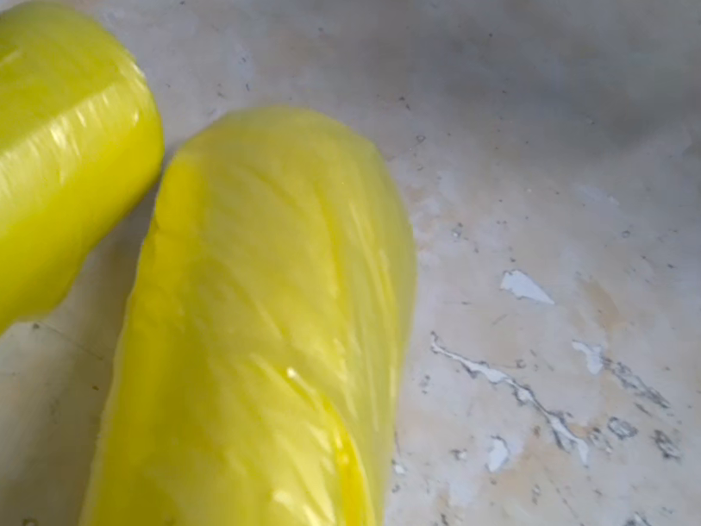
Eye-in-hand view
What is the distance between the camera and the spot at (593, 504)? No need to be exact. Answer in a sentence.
The z-distance from the camera to the spot at (593, 504) is 0.18 meters.
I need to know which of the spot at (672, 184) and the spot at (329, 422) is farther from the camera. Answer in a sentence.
Between the spot at (672, 184) and the spot at (329, 422), the more distant from the lens is the spot at (672, 184).
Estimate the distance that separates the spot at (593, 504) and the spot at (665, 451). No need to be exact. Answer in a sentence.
distance from the spot at (593, 504) to the spot at (665, 451) is roughly 0.04 meters
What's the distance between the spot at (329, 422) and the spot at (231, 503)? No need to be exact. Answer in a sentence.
The distance from the spot at (329, 422) to the spot at (231, 503) is 0.02 meters.
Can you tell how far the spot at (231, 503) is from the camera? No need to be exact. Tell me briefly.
The depth of the spot at (231, 503) is 0.07 meters.
